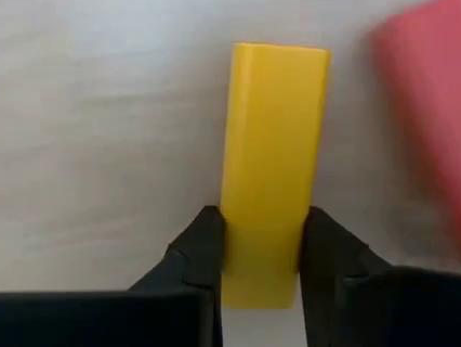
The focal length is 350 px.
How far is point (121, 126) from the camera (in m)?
0.111
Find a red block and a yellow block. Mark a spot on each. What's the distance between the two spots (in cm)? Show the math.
Red block: pixel (459, 91), depth ≈ 8.9 cm
Yellow block: pixel (276, 97), depth ≈ 8.8 cm
Gap across the image ≈ 4.7 cm
Depth gap = 8.9 - 8.8 = 0.1 cm
Distance = √(gap across the image² + depth gap²) = √(4.7² + 0.1²) = 4.7 cm
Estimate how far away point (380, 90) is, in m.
0.103
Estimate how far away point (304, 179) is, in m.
0.093
